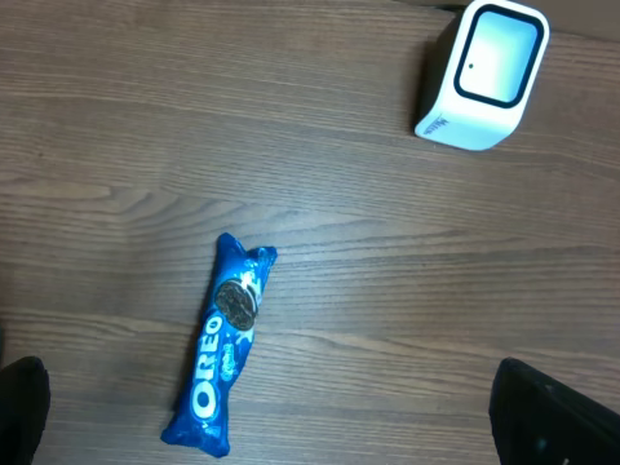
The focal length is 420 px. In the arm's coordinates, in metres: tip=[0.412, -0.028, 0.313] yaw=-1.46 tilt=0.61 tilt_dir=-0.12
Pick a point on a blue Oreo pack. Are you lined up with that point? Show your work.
Blue Oreo pack: pixel (198, 428)
Spot straight below the gripper: (212, 312)
Offset right in the image: about -0.010 m
Offset up in the image: about -0.098 m
Image right, in the arm's axes = (cos(yaw), sin(yaw)) = (cos(-1.46), sin(-1.46)) = (0.111, -0.994)
Image up, in the arm's axes = (-sin(yaw), cos(yaw)) = (0.994, 0.111)
Move = offset right * image right + offset up * image up = -0.010 * (0.111, -0.994) + (-0.098) * (0.994, 0.111) = (-0.099, -0.001) m
New position = tip + move = (0.412, -0.028) + (-0.099, -0.001) = (0.313, -0.029) m
Distance to move = sqrt((-0.099)^2 + (-0.001)^2) = 0.099 m
Lined up (within 0.02 m)? 0.099 >= 0.02, so no
